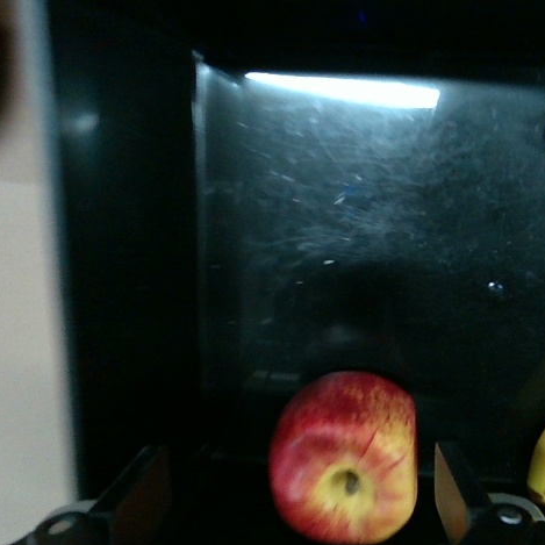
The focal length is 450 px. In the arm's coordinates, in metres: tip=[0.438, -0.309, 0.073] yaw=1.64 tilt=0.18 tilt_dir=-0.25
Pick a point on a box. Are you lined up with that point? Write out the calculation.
Box: pixel (308, 209)
Spot straight below the gripper: (312, 414)
Offset right in the image ~ -0.005 m
Offset up in the image ~ 0.081 m
Image right, in the arm's axes = (cos(yaw), sin(yaw)) = (cos(1.64), sin(1.64)) = (-0.069, 0.998)
Image up, in the arm's axes = (-sin(yaw), cos(yaw)) = (-0.998, -0.069)
Move = offset right * image right + offset up * image up = -0.005 * (-0.069, 0.998) + 0.081 * (-0.998, -0.069) = (-0.080, -0.011) m
Goal = tip + move = (0.438, -0.309) + (-0.080, -0.011) = (0.358, -0.320) m
Length of the move = sqrt((-0.080)**2 + (-0.011)**2) = 0.081 m
Lined up (within 0.02 m)? 0.081 >= 0.02, so no
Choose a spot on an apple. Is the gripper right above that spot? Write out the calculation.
Apple: pixel (344, 474)
Spot straight below the gripper: (312, 414)
Offset right in the image ~ 0.013 m
Offset up in the image ~ -0.024 m
Image right, in the arm's axes = (cos(yaw), sin(yaw)) = (cos(1.64), sin(1.64)) = (-0.069, 0.998)
Image up, in the arm's axes = (-sin(yaw), cos(yaw)) = (-0.998, -0.069)
Move = offset right * image right + offset up * image up = 0.013 * (-0.069, 0.998) + (-0.024) * (-0.998, -0.069) = (0.023, 0.015) m
Goal = tip + move = (0.438, -0.309) + (0.023, 0.015) = (0.461, -0.294) m
Length of the move = sqrt(0.023**2 + 0.015**2) = 0.027 m
Lined up (within 0.02 m)? 0.027 >= 0.02, so no
